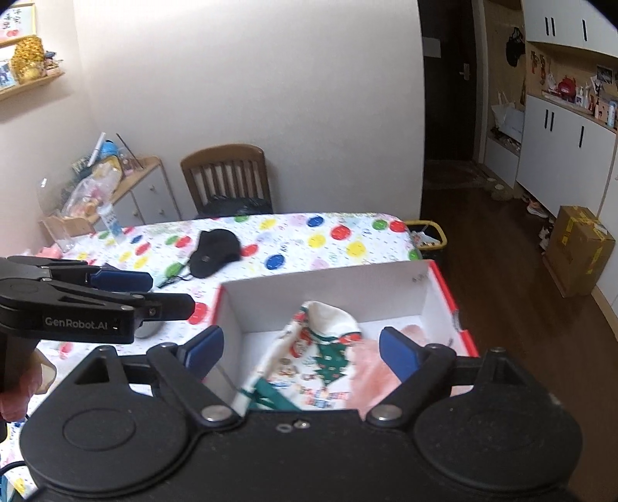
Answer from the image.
Q1. What distance is pixel [88, 99] from the camera at? Reply in plain English.
A1. Measured from the camera, pixel [88, 99] is 100.4 centimetres away.

Q2. Which lies at the greater depth: pixel [223, 153] or pixel [518, 262]? Reply in plain English.
A2. When pixel [223, 153] and pixel [518, 262] are compared by camera distance, the farther is pixel [518, 262].

Q3. Based on this photo, what's the distance between pixel [223, 153] and pixel [181, 284]? Reply in plain English.
A3. distance from pixel [223, 153] to pixel [181, 284] is roughly 87.2 centimetres

Q4. What's the camera's distance to pixel [105, 320]? Reply in plain English.
A4. Seen from the camera, pixel [105, 320] lies at a depth of 11.7 centimetres.

Q5. How far away from the viewer does pixel [493, 151] sit? Reply in plain English.
A5. The picture puts pixel [493, 151] at a depth of 220.0 centimetres.

Q6. What depth would a depth sensor at the camera report for pixel [501, 356]? Reply in plain English.
A6. The z-distance from the camera to pixel [501, 356] is 7.6 centimetres.

Q7. Tell me the distance from the viewpoint to pixel [181, 284]. Reply in plain English.
A7. Relative to the camera, pixel [181, 284] sits at a depth of 53.5 centimetres.

